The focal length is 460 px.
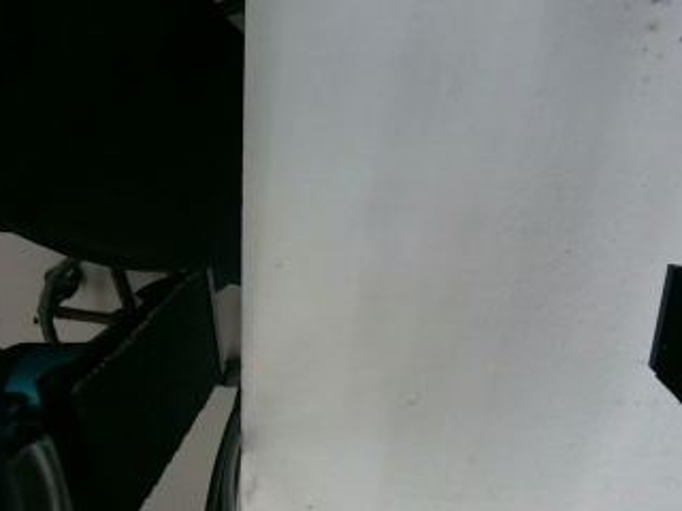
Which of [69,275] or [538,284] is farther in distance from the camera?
[69,275]

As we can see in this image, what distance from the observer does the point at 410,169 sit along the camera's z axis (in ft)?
0.741

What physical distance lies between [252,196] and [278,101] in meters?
0.049

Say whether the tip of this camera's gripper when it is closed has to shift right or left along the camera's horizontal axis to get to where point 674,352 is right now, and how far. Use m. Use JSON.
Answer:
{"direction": "right", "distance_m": 0.047}

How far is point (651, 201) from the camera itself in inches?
8.43

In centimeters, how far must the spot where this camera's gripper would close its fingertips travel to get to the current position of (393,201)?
12.5

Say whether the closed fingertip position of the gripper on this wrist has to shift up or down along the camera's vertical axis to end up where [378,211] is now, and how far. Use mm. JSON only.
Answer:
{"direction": "up", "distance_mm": 28}

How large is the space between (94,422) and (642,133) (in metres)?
0.240

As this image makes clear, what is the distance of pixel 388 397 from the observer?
26.4cm

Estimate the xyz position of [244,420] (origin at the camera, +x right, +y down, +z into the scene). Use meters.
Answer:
(-0.057, 0.098, 0.282)

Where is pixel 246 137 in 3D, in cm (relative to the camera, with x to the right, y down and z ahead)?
(-4.6, -5.8, 23.3)

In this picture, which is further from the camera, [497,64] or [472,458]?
[472,458]

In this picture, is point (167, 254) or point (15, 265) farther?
point (15, 265)

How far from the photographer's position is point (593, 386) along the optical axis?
0.806 feet

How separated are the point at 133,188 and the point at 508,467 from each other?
316 millimetres

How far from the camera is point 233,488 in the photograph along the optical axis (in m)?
0.301

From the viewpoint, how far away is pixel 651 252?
0.221 meters

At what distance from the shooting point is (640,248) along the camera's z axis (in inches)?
8.71

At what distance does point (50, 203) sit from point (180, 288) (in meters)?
0.329

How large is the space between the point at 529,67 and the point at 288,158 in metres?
0.122

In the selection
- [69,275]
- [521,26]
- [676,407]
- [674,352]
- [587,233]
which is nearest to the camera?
[674,352]

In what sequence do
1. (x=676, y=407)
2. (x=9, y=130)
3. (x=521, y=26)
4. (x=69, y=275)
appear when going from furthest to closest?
(x=69, y=275), (x=9, y=130), (x=676, y=407), (x=521, y=26)

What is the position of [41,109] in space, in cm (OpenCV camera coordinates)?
(-19.7, -9.7, 32.4)

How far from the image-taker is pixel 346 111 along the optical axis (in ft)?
0.730

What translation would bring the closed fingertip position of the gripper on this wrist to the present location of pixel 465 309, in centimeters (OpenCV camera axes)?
(4.7, 2.3, 13.1)

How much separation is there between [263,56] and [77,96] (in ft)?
0.567

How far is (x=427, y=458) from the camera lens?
273mm
